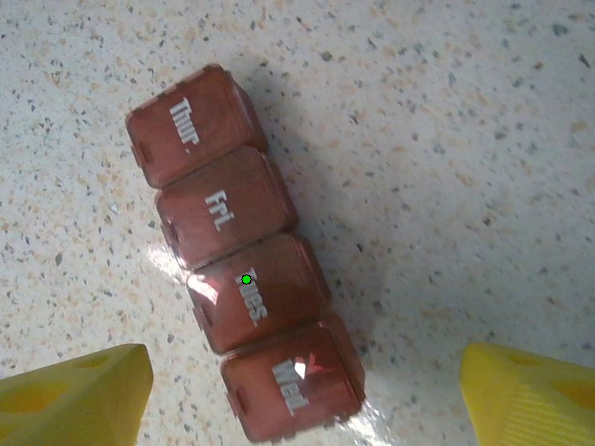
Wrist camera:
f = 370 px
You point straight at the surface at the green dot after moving 1.7 cm left and 0.9 cm up.
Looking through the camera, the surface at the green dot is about 11.0 cm away.
